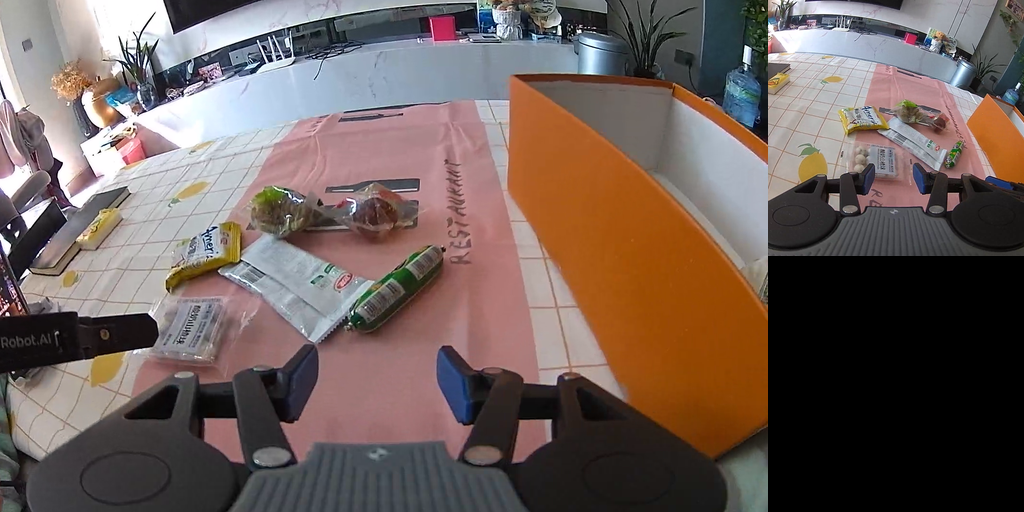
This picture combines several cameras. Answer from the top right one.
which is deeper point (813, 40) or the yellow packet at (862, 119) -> point (813, 40)
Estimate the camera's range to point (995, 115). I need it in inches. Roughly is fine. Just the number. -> 12
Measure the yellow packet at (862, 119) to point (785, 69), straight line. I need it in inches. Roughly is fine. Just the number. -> 13
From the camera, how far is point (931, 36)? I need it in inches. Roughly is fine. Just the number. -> 63
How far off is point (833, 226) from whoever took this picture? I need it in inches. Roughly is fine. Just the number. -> 2
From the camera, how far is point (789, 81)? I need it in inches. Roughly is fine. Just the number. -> 13
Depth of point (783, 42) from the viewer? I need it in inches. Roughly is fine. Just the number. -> 48
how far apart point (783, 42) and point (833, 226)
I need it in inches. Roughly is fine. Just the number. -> 86
